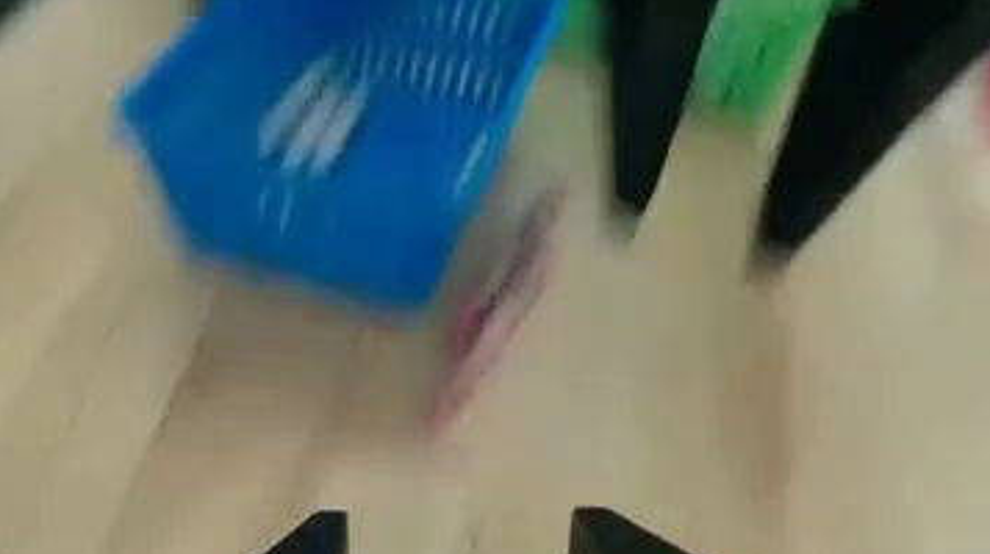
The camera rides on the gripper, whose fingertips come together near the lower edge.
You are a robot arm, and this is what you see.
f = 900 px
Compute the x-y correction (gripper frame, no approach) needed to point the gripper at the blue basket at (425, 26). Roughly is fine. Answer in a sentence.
To line the gripper up with the blue basket at (425, 26) in its own frame, it should move 5 mm to the right and 65 mm up.
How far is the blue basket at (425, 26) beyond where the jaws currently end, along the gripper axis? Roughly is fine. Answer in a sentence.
The axial distance from the jaws to the blue basket is 306 mm.
